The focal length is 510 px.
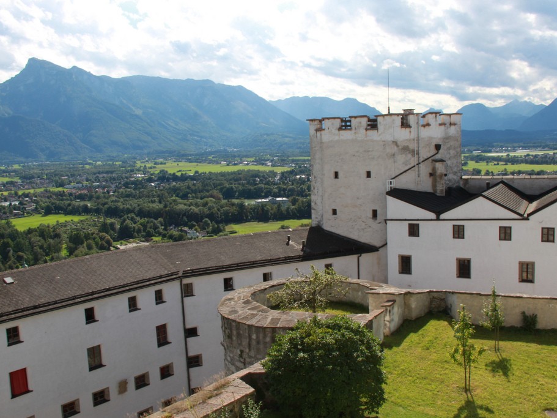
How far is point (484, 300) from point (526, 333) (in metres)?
1.77

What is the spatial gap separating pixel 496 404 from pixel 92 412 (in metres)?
19.1

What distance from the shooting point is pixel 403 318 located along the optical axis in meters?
19.7

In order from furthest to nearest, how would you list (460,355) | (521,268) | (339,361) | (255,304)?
(521,268) → (255,304) → (460,355) → (339,361)

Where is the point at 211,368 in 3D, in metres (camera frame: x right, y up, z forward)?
(-3.75, -8.91, 28.67)

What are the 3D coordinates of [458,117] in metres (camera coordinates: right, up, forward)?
(12.32, 6.26, 35.05)

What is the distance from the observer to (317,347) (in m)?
12.2

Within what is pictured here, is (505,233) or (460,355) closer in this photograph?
(460,355)

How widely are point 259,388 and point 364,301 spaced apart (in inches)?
359

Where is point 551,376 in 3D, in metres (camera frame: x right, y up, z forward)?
(8.00, -4.90, 15.02)

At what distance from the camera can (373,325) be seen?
16763 millimetres

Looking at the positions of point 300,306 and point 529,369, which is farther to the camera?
point 300,306

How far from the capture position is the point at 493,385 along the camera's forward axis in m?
14.6

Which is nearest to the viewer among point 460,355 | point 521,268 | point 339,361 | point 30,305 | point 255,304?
point 339,361

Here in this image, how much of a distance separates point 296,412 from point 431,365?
542cm

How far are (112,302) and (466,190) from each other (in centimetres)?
2367

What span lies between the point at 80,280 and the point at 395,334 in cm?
1568

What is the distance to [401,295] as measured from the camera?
19.5 m

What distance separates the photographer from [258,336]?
16656mm

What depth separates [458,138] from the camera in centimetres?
3502

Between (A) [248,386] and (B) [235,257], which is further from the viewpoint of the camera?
(B) [235,257]

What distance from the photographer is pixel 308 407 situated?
39.4 feet

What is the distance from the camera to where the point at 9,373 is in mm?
22038
